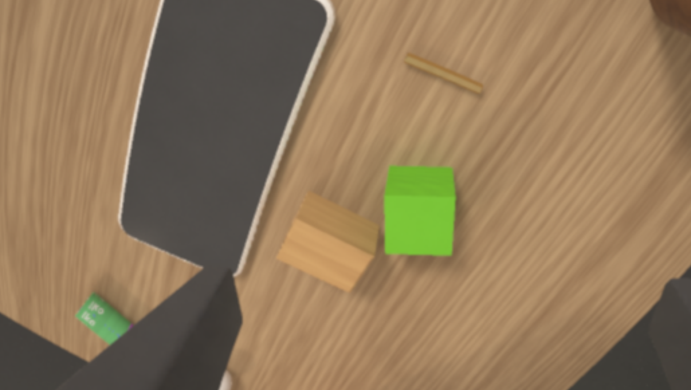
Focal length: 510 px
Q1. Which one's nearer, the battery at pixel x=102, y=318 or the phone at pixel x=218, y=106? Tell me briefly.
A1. Should be the phone.

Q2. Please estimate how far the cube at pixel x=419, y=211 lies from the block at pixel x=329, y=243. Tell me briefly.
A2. Straight line: 0.043 m.

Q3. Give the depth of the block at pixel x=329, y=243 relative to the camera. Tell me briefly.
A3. Its depth is about 0.225 m.

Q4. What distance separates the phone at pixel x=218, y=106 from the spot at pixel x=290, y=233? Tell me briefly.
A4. Just about 0.066 m.

